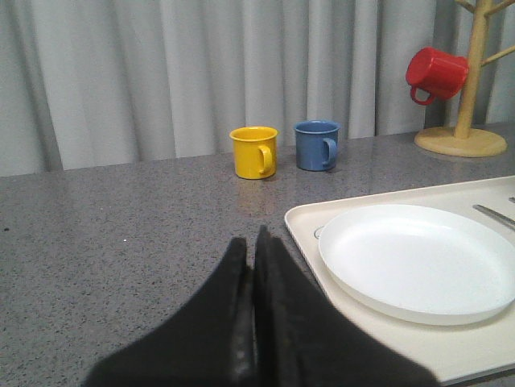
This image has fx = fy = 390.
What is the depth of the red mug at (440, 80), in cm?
67.9
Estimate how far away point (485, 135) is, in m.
0.753
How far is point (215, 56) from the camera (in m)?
0.712
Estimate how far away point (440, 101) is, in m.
0.846
